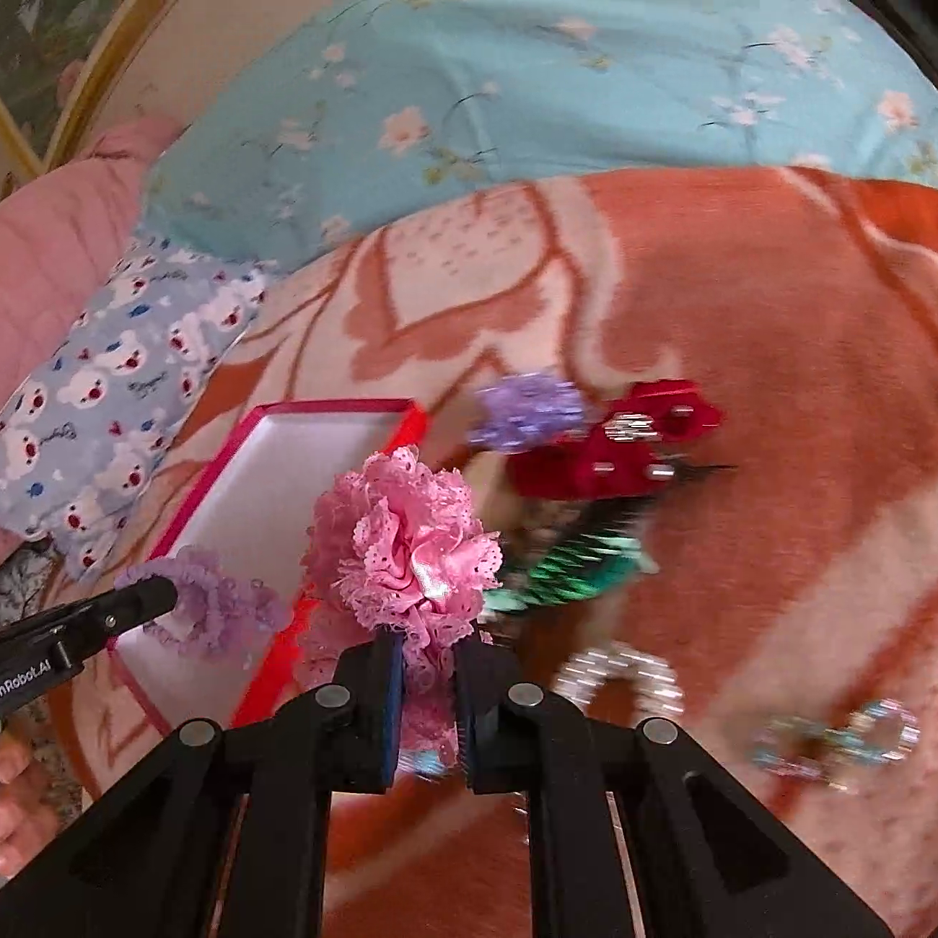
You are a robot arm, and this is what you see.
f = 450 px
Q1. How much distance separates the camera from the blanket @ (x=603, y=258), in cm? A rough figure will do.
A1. Approximately 33 cm.

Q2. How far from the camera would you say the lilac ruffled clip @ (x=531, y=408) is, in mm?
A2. Approximately 242 mm.

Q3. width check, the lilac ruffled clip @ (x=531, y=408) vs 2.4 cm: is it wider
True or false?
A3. True.

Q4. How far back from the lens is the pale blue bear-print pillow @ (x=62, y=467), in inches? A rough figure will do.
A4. Approximately 17 in.

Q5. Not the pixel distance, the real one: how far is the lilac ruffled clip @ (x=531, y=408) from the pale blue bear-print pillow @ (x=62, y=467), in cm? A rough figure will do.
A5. Approximately 56 cm.

